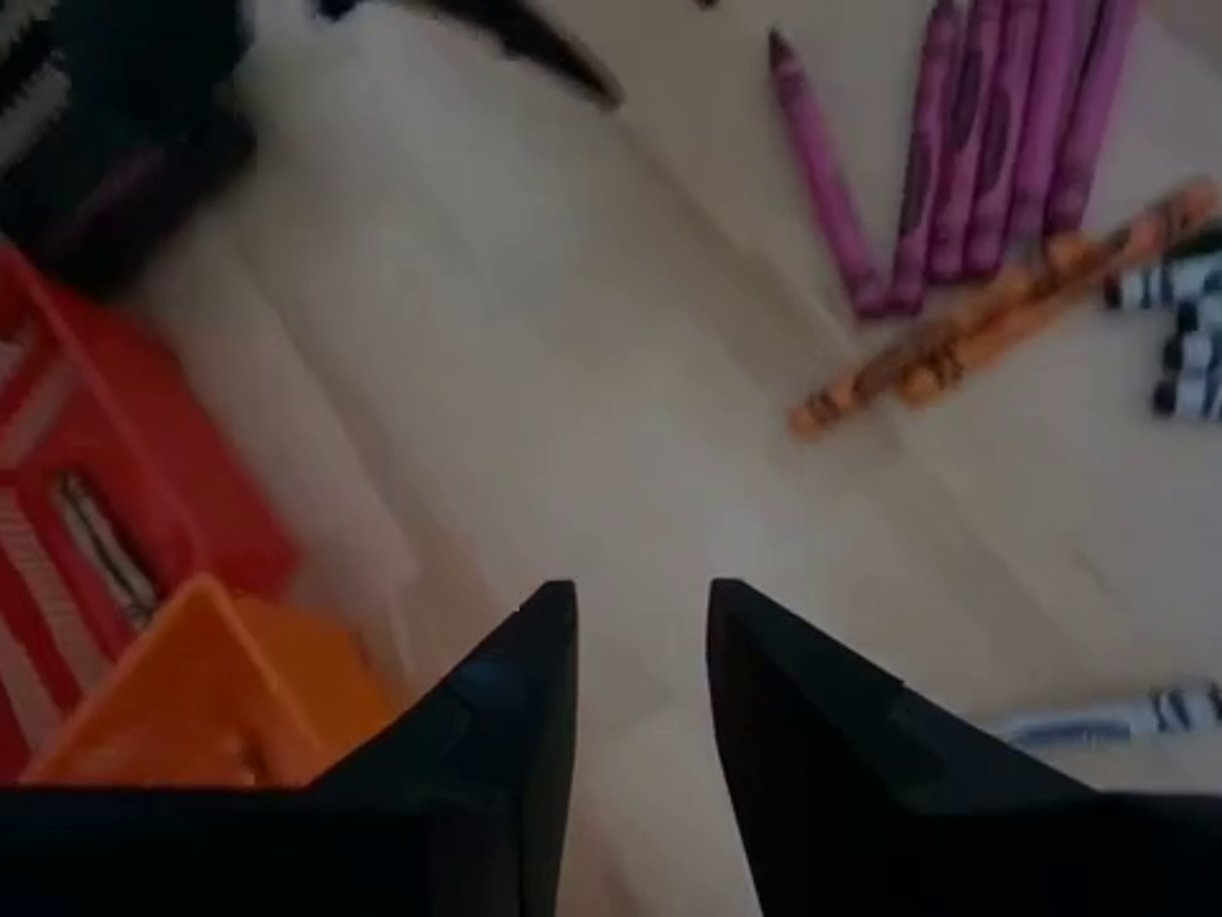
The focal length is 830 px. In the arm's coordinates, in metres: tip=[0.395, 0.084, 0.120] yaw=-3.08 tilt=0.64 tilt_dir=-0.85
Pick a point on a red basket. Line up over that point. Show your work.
Red basket: at (42, 396)
Spot straight below the gripper: (800, 588)
Offset right in the image ≈ -0.282 m
Offset up in the image ≈ 0.071 m
Image right, in the arm's axes = (cos(yaw), sin(yaw)) = (cos(-3.08), sin(-3.08)) = (-0.998, -0.062)
Image up, in the arm's axes = (-sin(yaw), cos(yaw)) = (0.062, -0.998)
Move = offset right × image right + offset up × image up = -0.282 × (-0.998, -0.062) + 0.071 × (0.062, -0.998) = (0.286, -0.053) m
Goal = tip + move = (0.395, 0.084) + (0.286, -0.053) = (0.681, 0.031) m
Length of the move = √(0.286² + (-0.053)²) = 0.291 m
Lined up before the move (within 0.02 m)? 0.291 ≥ 0.02, so no
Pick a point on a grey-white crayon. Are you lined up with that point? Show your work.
Grey-white crayon: at (1185, 709)
Spot straight below the gripper: (800, 588)
Offset right in the image ≈ 0.085 m
Offset up in the image ≈ -0.026 m
Image right, in the arm's axes = (cos(yaw), sin(yaw)) = (cos(-3.08), sin(-3.08)) = (-0.998, -0.062)
Image up, in the arm's axes = (-sin(yaw), cos(yaw)) = (0.062, -0.998)
Move = offset right × image right + offset up × image up = 0.085 × (-0.998, -0.062) + (-0.026) × (0.062, -0.998) = (-0.086, 0.021) m
Goal = tip + move = (0.395, 0.084) + (-0.086, 0.021) = (0.309, 0.105) m
Length of the move = √((-0.086)² + 0.021²) = 0.089 m
Lined up (within 0.02 m)? 0.089 ≥ 0.02, so no
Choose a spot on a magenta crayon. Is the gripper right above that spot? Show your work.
Magenta crayon: at (1088, 92)
Spot straight below the gripper: (800, 588)
Offset right in the image ≈ 0.076 m
Offset up in the image ≈ 0.124 m
Image right, in the arm's axes = (cos(yaw), sin(yaw)) = (cos(-3.08), sin(-3.08)) = (-0.998, -0.062)
Image up, in the arm's axes = (-sin(yaw), cos(yaw)) = (0.062, -0.998)
Move = offset right × image right + offset up × image up = 0.076 × (-0.998, -0.062) + 0.124 × (0.062, -0.998) = (-0.068, -0.128) m
Goal = tip + move = (0.395, 0.084) + (-0.068, -0.128) = (0.327, -0.044) m
Length of the move = √((-0.068)² + (-0.128)²) = 0.145 m
Lined up (within 0.02 m)? 0.145 ≥ 0.02, so no
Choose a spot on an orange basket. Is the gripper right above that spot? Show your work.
Orange basket: at (235, 704)
Spot straight below the gripper: (800, 588)
Offset right in the image ≈ -0.185 m
Offset up in the image ≈ -0.042 m
Image right, in the arm's axes = (cos(yaw), sin(yaw)) = (cos(-3.08), sin(-3.08)) = (-0.998, -0.062)
Image up, in the arm's axes = (-sin(yaw), cos(yaw)) = (0.062, -0.998)
Move = offset right × image right + offset up × image up = -0.185 × (-0.998, -0.062) + (-0.042) × (0.062, -0.998) = (0.182, 0.053) m
Goal = tip + move = (0.395, 0.084) + (0.182, 0.053) = (0.577, 0.137) m
Length of the move = √(0.182² + 0.053²) = 0.190 m
Lined up (within 0.02 m)? 0.190 ≥ 0.02, so no
